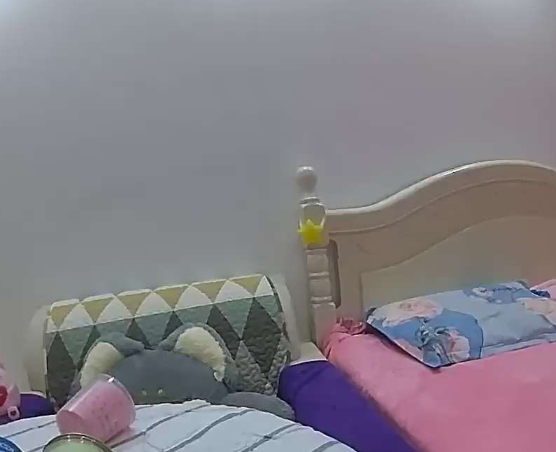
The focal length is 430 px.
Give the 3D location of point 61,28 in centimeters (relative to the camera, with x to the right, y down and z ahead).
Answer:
(-65.9, -71.4, 122.2)

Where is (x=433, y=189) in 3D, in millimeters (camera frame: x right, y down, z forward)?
(514, -141, 1369)

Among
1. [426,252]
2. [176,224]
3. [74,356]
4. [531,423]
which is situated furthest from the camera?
[426,252]

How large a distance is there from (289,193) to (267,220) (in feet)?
0.355

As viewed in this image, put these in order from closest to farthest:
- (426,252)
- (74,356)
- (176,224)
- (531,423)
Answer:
(531,423), (74,356), (176,224), (426,252)

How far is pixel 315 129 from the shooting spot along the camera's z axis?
1344mm

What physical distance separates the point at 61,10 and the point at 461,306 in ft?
5.134

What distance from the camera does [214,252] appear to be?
1.277 metres

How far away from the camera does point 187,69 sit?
1.285 meters

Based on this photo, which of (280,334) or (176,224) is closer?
(280,334)

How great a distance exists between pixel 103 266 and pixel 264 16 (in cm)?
97.0

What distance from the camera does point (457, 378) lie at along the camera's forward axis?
0.839 metres

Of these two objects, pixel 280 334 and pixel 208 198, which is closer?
pixel 280 334

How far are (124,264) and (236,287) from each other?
1.142ft

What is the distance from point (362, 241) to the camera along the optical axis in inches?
51.92

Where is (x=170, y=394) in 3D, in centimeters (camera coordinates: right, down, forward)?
(-23.4, 37.1, 88.1)

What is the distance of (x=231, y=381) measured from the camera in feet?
3.128

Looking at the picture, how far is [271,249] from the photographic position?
4.283 feet

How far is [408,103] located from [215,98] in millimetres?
639

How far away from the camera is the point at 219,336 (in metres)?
1.039

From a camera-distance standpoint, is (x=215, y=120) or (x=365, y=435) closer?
(x=365, y=435)

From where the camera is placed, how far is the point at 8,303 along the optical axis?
3.827 feet

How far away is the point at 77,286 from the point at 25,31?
92.0cm
